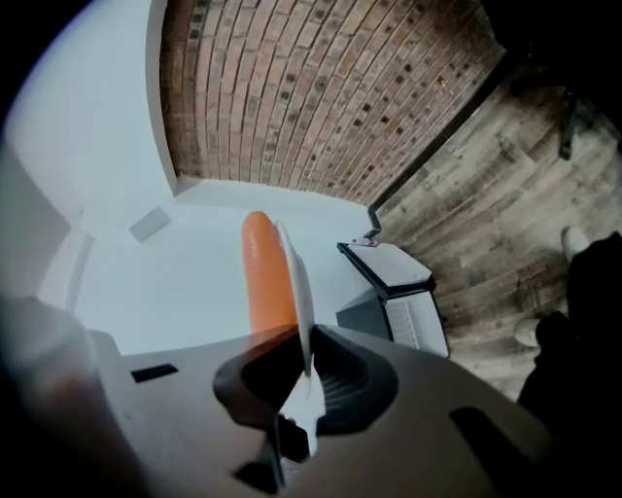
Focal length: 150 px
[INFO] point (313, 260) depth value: 88.9cm
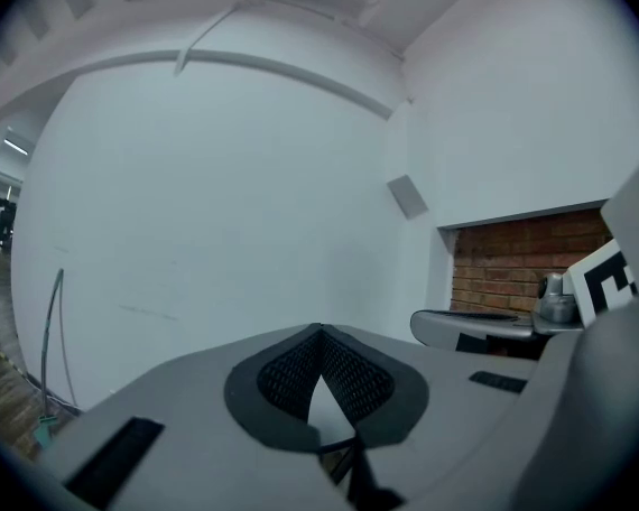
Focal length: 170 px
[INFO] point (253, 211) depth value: 58.0cm
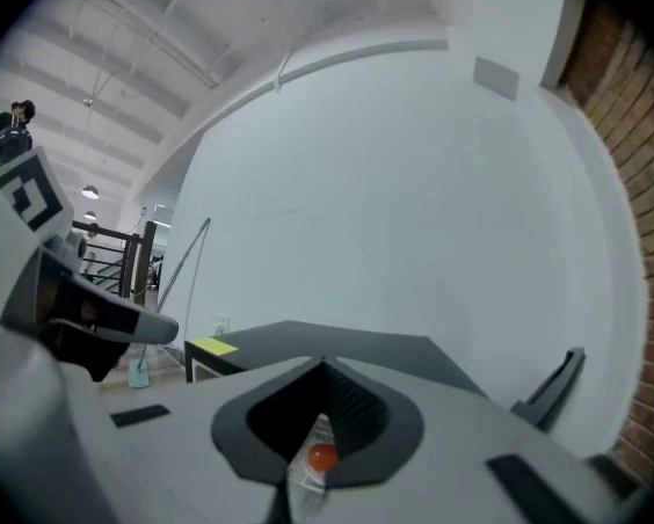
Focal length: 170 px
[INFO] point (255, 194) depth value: 78.8cm
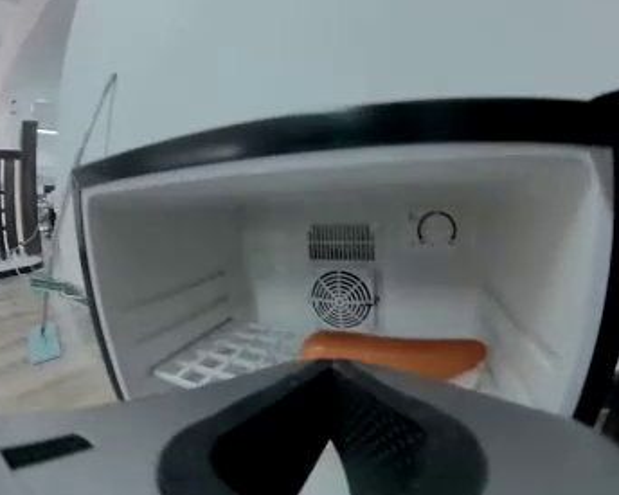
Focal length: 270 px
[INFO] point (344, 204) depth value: 33.9cm
